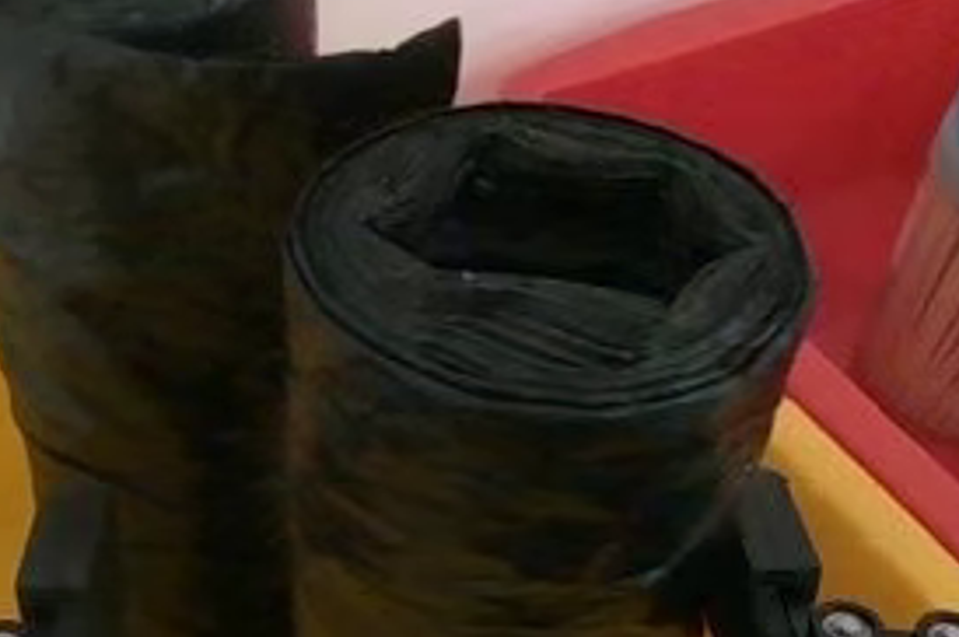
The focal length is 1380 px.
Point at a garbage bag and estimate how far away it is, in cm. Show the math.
Position in the image: (551, 302)
Opposite edges: (288, 458), (757, 458)
Size in the image = 757 - 288 = 469 px
Physical size ~ 4.4 cm
Distance = focal length * physical size / size in the image = 1380 * 4.4 / 469 = 12.9 cm
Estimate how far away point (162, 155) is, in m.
0.151
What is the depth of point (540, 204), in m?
0.135
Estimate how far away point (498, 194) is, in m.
0.135
